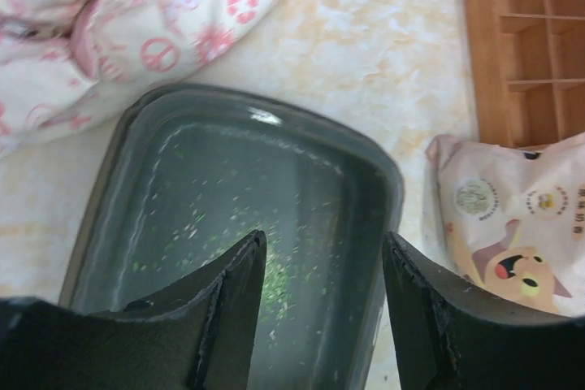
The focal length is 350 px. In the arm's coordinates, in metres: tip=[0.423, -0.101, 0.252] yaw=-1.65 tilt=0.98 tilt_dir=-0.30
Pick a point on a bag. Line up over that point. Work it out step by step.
Bag: pixel (72, 56)
Going straight down, the gripper lands at: (254, 229)
Offset right in the picture ≈ -0.148 m
Offset up in the picture ≈ 0.133 m
Picture right, in the arm's axes = (cos(yaw), sin(yaw)) = (cos(-1.65), sin(-1.65)) = (-0.079, -0.997)
Picture up, in the arm's axes = (-sin(yaw), cos(yaw)) = (0.997, -0.079)
Move = offset right · picture right + offset up · picture up = -0.148 · (-0.079, -0.997) + 0.133 · (0.997, -0.079) = (0.144, 0.137) m
Goal = tip + move = (0.423, -0.101) + (0.144, 0.137) = (0.567, 0.036) m
Distance to move = √(0.144² + 0.137²) = 0.199 m
Lined up already (within 0.02 m)? 0.199 ≥ 0.02, so no
